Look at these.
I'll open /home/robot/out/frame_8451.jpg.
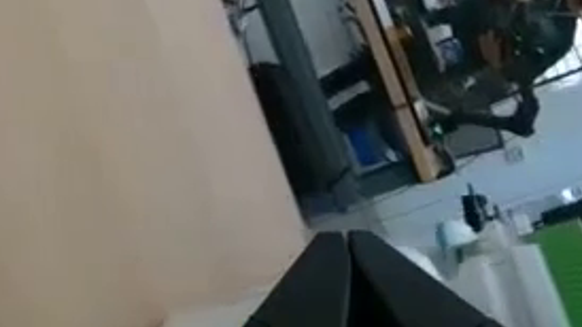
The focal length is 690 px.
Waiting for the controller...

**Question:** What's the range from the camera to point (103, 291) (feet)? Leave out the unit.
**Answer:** 0.5

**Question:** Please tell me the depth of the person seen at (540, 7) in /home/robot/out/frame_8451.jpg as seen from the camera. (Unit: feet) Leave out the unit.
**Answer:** 9.0

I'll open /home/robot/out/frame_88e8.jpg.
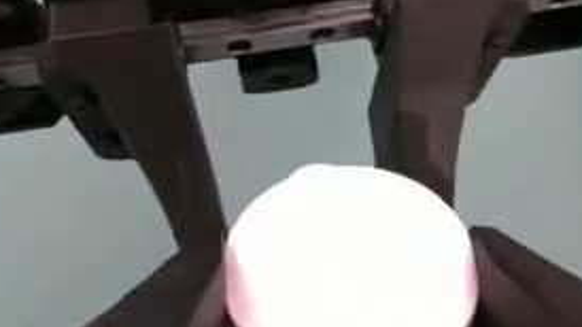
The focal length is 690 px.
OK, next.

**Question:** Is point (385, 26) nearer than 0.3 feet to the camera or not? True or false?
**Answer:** False

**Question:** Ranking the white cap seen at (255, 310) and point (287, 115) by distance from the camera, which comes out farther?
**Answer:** point (287, 115)

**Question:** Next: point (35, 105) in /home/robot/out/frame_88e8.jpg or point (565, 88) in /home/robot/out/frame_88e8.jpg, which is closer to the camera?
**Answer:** point (35, 105) in /home/robot/out/frame_88e8.jpg

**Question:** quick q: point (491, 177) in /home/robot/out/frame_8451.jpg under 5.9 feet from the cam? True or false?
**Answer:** False

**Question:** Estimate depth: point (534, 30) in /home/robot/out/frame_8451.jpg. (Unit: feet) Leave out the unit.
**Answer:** 9.0

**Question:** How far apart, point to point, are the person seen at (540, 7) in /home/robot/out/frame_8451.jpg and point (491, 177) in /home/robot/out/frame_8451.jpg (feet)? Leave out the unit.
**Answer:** 2.8

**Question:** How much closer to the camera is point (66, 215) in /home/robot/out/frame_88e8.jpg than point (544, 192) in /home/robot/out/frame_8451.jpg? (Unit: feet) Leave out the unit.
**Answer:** 9.8

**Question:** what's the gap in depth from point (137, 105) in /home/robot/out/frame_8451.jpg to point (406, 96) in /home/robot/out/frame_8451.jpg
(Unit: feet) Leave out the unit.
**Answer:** 7.1

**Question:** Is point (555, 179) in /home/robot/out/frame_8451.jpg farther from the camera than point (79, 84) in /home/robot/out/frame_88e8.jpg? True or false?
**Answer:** True

